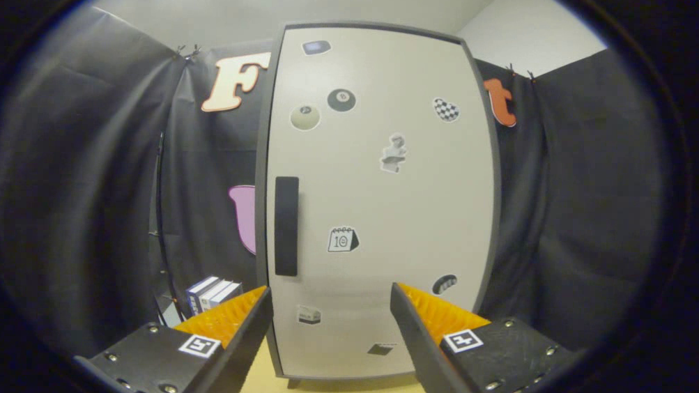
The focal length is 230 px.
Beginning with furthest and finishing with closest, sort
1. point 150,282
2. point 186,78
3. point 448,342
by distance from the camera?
point 186,78 > point 150,282 > point 448,342

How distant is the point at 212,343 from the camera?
0.202 feet

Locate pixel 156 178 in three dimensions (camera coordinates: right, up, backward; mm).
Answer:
(-749, 88, -655)

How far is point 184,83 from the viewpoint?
68.7 centimetres

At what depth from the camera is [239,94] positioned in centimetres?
71.8

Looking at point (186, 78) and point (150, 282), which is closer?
point (150, 282)

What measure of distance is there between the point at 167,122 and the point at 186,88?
20.1 centimetres

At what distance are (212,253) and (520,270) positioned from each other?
1.38m

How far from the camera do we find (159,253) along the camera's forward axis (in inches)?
25.85

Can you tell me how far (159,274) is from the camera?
642 mm

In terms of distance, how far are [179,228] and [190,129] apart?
44.7cm

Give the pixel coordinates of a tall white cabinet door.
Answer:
[397,205]

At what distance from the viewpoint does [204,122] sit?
70.9 cm

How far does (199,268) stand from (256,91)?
813 mm

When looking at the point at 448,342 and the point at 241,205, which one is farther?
the point at 241,205

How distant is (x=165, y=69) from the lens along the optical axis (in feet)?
1.95

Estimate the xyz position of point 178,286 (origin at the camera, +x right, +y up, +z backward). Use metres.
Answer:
(-0.693, -0.427, -0.671)

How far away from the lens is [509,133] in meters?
0.83
